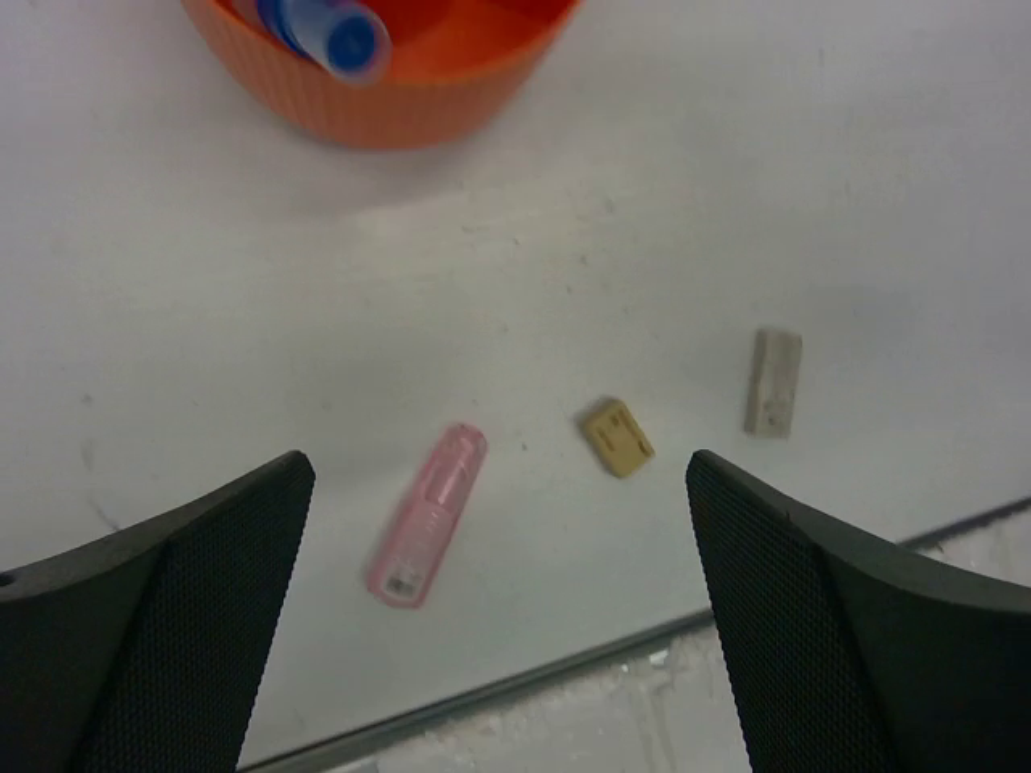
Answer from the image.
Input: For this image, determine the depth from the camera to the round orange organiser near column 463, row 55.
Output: Around 10.8 inches.
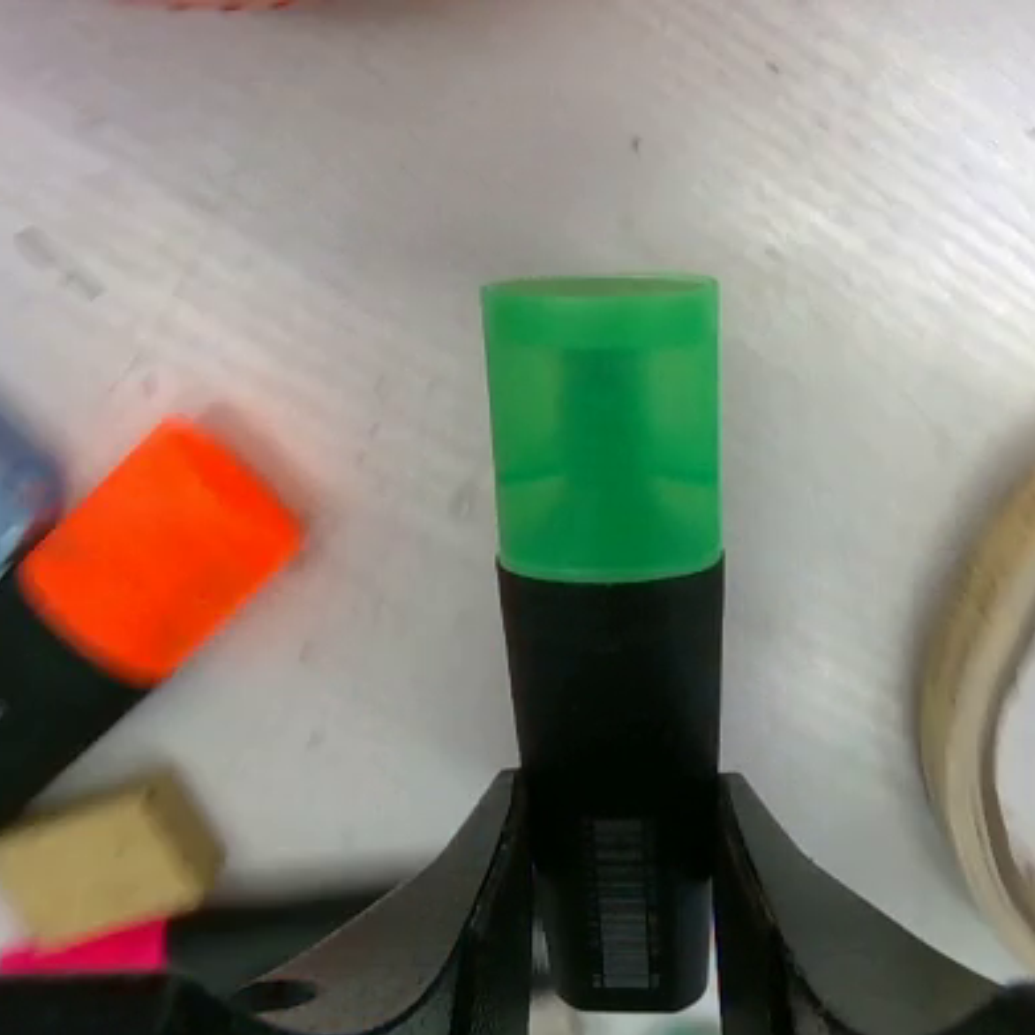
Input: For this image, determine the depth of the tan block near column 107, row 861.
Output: Around 6.8 inches.
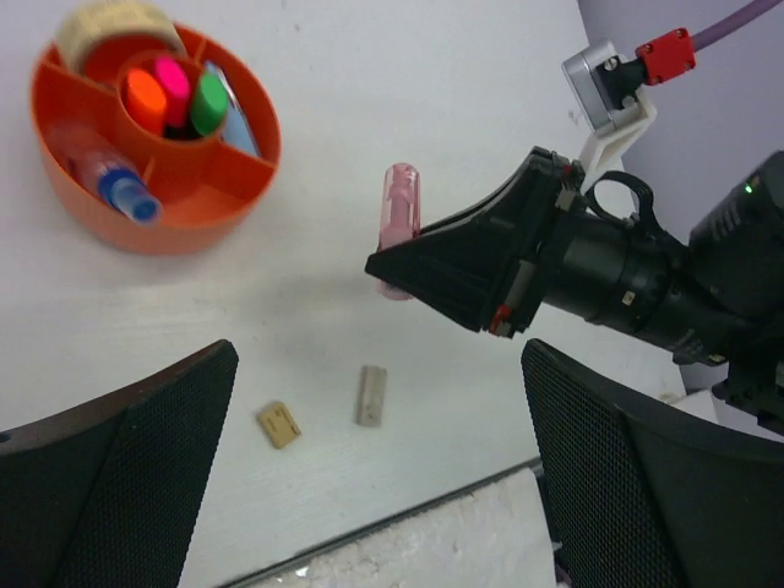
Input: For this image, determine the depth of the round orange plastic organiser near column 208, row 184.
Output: Around 14.4 inches.
